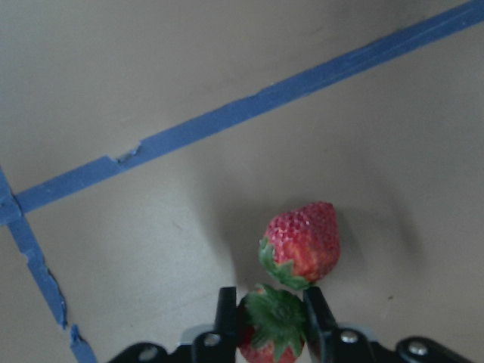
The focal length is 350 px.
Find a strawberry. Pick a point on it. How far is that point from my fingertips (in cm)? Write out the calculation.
Where the fingertips would meet: at (269, 309), depth ≈ 16.0 cm
Strawberry: at (299, 243), depth ≈ 14.2 cm
Ahead = object depth - fingertip depth = 14.2 - 16.0 = -1.8 cm
Right of the fingertips ≈ 1.1 cm
Down from the fingertips ≈ -3.3 cm
Distance = √(ahead² + right² + down²) = √((-1.8)² + 1.1² + (-3.3)²) = 3.9 cm
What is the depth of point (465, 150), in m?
0.157
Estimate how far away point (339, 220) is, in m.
0.163
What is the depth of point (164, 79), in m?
0.156
